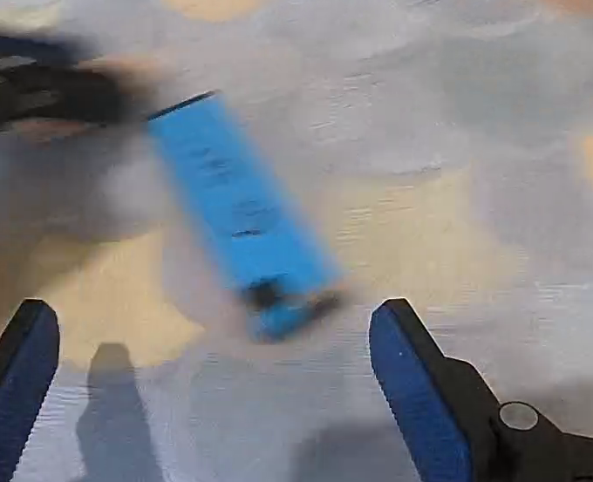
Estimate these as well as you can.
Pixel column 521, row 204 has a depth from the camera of 16 cm.
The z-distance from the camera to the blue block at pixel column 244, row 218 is 15 cm.
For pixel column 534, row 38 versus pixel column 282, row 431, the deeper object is pixel column 534, row 38.
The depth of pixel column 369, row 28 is 18 cm.
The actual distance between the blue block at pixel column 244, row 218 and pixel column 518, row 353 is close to 8 cm.
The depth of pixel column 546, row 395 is 13 cm.
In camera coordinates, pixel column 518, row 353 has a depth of 14 cm.
